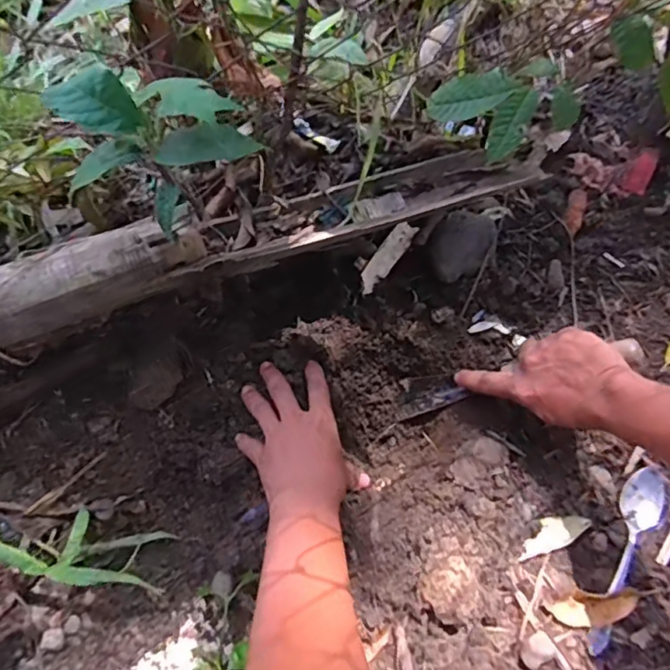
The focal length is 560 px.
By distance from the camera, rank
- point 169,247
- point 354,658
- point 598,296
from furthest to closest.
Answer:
point 598,296 > point 169,247 > point 354,658

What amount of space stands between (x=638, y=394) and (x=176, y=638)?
0.422 metres

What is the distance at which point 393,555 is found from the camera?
1.662 feet

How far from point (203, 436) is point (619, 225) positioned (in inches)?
20.29

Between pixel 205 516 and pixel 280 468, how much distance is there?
11.8 cm

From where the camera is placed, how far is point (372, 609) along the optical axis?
485mm

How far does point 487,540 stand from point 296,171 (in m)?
0.395

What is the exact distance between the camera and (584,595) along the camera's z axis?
48.5 centimetres

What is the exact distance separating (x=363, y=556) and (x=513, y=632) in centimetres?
13.8

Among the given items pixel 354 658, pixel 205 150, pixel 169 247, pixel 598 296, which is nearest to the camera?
pixel 354 658

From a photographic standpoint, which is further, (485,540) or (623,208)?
(623,208)

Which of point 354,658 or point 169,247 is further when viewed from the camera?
point 169,247

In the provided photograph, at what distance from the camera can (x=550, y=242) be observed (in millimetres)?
624

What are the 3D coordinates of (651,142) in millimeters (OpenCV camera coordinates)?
(394, -239, 644)

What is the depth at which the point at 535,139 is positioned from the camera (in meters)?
0.645

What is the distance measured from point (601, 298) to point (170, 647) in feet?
1.717

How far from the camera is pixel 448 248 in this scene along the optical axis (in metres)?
0.560

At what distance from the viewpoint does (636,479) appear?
20.57 inches

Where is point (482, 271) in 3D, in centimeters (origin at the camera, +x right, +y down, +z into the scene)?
(15.9, -7.0, 58.4)

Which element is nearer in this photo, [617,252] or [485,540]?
[485,540]

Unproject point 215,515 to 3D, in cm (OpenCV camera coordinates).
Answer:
(-10.6, 16.0, 53.9)

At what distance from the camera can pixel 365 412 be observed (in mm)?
594

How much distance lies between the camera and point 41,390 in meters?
0.540
